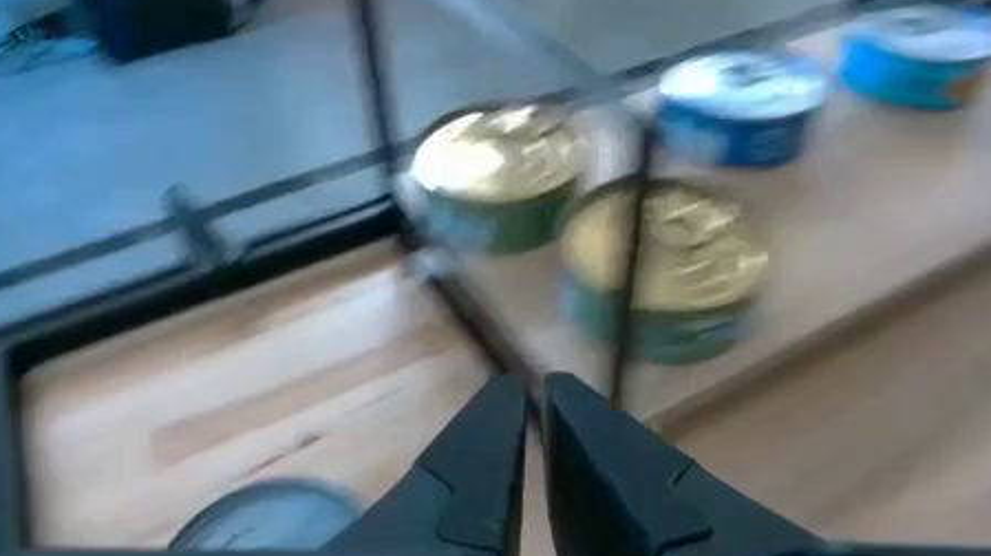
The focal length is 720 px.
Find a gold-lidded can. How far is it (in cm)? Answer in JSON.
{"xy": [499, 157], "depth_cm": 34.8}
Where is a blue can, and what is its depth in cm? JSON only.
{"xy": [740, 98], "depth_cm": 37.5}
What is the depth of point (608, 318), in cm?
28.9
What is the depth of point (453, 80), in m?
2.371
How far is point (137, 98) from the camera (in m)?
2.396
